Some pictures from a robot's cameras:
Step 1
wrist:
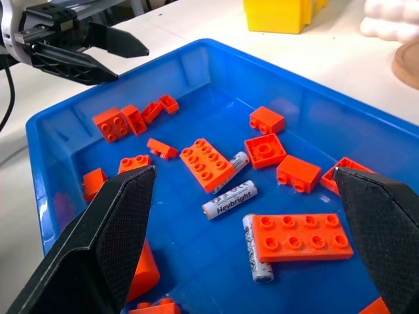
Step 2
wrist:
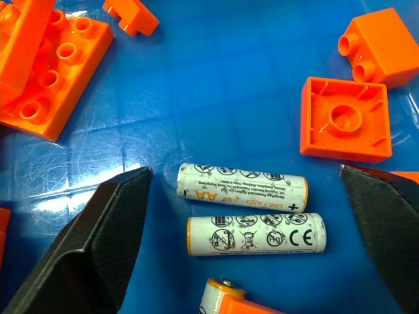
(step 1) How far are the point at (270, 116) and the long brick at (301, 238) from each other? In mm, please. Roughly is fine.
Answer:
133 mm
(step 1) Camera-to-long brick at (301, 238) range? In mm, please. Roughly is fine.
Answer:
171 mm
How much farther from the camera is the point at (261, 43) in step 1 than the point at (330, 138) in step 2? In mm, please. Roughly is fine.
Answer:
335 mm
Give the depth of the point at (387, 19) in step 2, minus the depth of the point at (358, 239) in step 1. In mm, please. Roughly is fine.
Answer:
25 mm
